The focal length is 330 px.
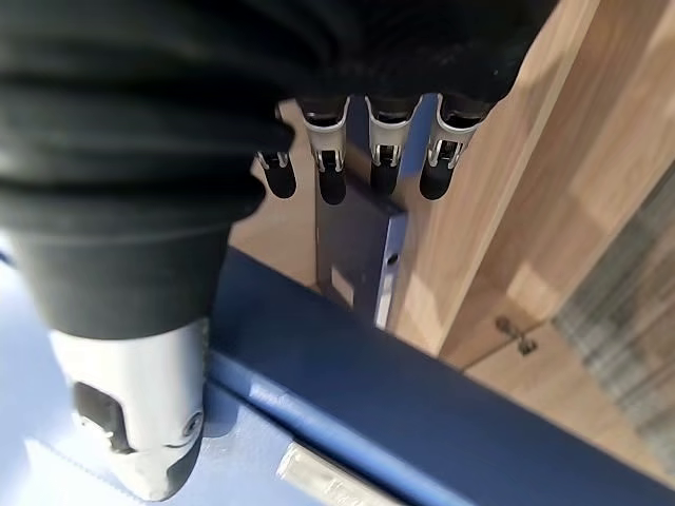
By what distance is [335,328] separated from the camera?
5.12 inches

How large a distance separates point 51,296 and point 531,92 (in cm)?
36.4

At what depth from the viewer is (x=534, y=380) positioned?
0.711m

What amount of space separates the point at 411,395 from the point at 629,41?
0.691 meters

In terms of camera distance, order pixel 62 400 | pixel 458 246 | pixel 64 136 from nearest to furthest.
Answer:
pixel 64 136
pixel 62 400
pixel 458 246

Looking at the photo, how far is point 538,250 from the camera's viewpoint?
72.4cm

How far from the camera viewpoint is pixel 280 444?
113 mm

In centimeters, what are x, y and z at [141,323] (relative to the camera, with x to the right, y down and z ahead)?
(-3.6, 1.1, 6.8)

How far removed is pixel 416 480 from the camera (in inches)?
4.04

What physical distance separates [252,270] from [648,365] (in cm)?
88.1

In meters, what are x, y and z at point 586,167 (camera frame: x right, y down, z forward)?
(0.477, -0.183, 0.597)

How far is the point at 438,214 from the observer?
423 millimetres

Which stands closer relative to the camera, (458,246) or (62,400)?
(62,400)

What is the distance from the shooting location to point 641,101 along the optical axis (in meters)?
0.505

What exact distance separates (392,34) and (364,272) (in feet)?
1.685

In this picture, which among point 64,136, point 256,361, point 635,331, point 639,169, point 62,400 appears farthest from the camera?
point 635,331

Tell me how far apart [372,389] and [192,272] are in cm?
7.8

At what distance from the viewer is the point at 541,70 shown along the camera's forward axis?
27.9 centimetres

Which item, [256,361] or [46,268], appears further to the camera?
[256,361]

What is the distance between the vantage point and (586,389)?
28.63 inches

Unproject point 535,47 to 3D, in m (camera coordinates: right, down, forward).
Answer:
(0.178, -0.185, 0.277)

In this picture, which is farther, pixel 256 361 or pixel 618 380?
pixel 618 380

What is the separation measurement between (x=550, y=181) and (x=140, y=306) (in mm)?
787
